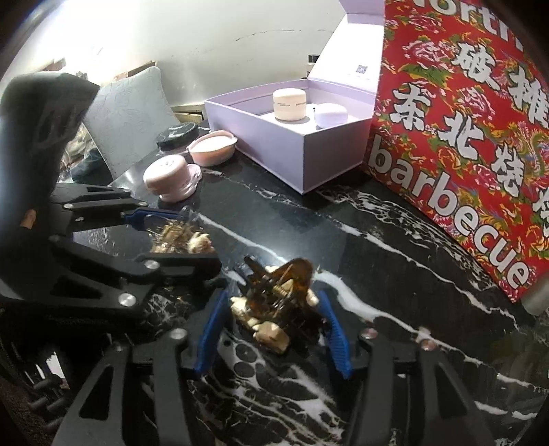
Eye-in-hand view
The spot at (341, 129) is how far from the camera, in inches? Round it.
6 inches.
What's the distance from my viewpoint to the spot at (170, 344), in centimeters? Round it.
7 centimeters.
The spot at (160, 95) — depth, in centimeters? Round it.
69 centimeters.
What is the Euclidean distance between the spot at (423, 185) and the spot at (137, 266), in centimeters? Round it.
22 centimeters.
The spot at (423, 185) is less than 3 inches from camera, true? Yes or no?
No.
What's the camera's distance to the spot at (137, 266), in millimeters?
87 millimeters.
